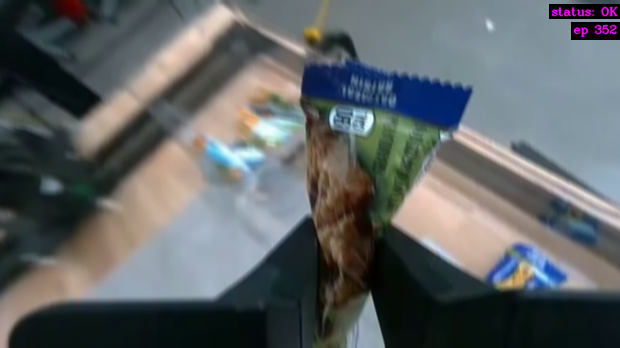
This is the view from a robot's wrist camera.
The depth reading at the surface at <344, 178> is 85 mm.
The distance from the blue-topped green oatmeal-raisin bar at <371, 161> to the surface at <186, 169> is 400 mm.
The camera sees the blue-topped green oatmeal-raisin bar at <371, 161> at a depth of 84 mm.
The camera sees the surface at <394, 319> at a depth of 76 mm.
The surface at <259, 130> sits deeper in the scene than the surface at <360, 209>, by 296 mm.
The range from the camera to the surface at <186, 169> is 441 mm.
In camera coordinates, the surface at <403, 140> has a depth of 82 mm.
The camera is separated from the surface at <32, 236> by 427 mm.
